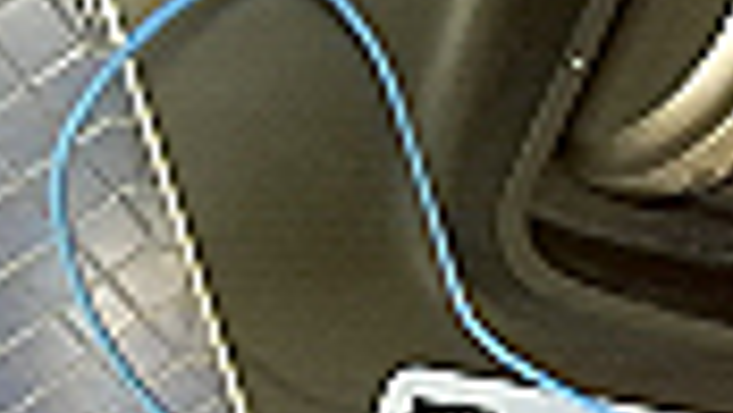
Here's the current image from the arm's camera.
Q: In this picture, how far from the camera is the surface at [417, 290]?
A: It's about 30.0 cm away.
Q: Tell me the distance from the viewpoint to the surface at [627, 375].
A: 33.8 cm.
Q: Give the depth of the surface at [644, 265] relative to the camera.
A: It's about 35.1 cm away.
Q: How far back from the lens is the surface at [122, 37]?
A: The surface at [122, 37] sits about 24.3 cm away.
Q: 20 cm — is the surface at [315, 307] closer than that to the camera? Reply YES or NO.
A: NO
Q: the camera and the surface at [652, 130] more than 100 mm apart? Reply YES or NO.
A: YES
